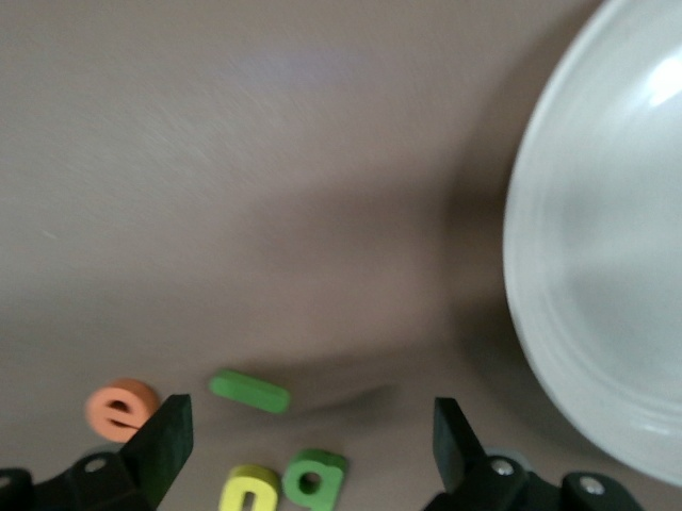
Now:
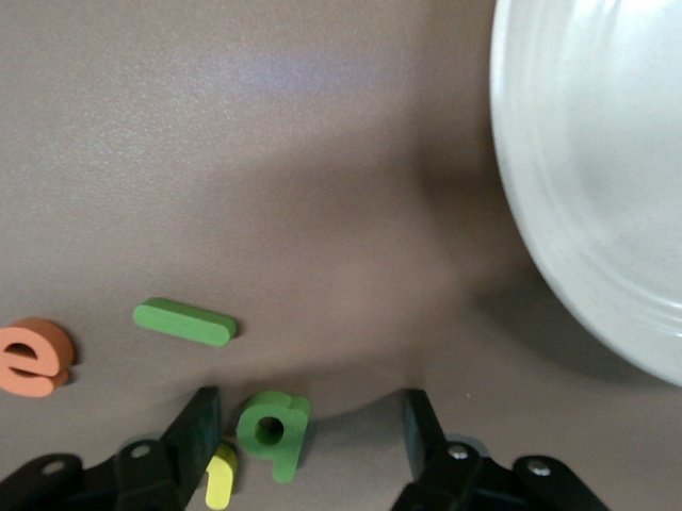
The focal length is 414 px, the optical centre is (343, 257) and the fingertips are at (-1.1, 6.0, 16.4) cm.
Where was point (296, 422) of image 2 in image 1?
[332, 475]
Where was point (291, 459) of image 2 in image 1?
[326, 507]
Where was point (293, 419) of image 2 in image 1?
[329, 473]
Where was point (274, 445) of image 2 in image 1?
[313, 495]
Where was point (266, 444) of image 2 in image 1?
[307, 494]
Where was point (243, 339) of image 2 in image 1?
[296, 407]
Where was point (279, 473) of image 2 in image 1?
out of view
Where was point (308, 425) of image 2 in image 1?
[342, 480]
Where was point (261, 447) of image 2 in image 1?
[302, 496]
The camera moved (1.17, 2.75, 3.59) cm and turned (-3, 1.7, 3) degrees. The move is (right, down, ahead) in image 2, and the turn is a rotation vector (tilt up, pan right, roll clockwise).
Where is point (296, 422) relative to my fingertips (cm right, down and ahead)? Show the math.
Match in image 1: (332, 475)
Lens distortion: small
Corrected for the turn = (332, 475) rotated by (3, -1.7, -3) degrees = (331, 449)
Shift in x = 331 - 296 = 35 px
Pixels from centre = 331 - 343 = -12 px
Depth = (focal length · move right - pixels from centre · move ahead) / shift = (414 · 1.17 - (-12) · 3.59) / 35 = (484.38 - (-43.08)) / 35 = 527.46 / 35 = 15.1 cm
Right of the camera = (x - centre x) · depth / focal length = (296 - 343) · 15.1 / 414 = -1.7 cm
Down from the camera = (y - centre y) · depth / focal length = (422 - 257) · 15.1 / 414 = 6.0 cm
Offset = (right, down, depth) - fingertips = (-1.7, 6.0, 15.1) - (-1.1, 6.0, 16.4) = (-0.6, 0.0, -1.3) cm
Between the fingers? yes
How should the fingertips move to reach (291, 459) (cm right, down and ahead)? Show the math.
Match in image 1: (326, 507)
Lens distortion: small
Corrected for the turn = (326, 507) rotated by (3, -1.7, -3) degrees = (327, 479)
Shift in x = 327 - 291 = 36 px
Pixels from centre = 327 - 343 = -16 px
Depth = (focal length · move right - pixels from centre · move ahead) / shift = (414 · 1.17 - (-16) · 3.59) / 36 = (484.38 - (-57.44)) / 36 = 541.82 / 36 = 15.1 cm
Right of the camera = (x - centre x) · depth / focal length = (291 - 343) · 15.1 / 414 = -1.9 cm
Down from the camera = (y - centre y) · depth / focal length = (459 - 257) · 15.1 / 414 = 7.4 cm
Offset = (right, down, depth) - fingertips = (-1.9, 7.4, 15.1) - (-1.1, 6.0, 16.4) = (-0.8, 1.4, -1.3) cm
Between the fingers? maybe
